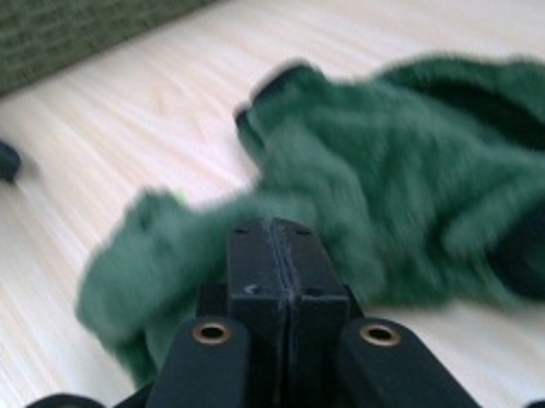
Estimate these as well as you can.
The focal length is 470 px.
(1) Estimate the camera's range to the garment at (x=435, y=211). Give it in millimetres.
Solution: 189
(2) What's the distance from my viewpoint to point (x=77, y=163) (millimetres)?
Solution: 262
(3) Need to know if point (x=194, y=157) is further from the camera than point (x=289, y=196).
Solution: Yes.
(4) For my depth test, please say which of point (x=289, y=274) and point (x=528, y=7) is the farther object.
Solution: point (x=528, y=7)
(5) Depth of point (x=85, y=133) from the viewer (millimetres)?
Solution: 281
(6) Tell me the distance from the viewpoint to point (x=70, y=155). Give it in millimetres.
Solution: 267
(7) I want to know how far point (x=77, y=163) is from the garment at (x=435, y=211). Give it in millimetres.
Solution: 191
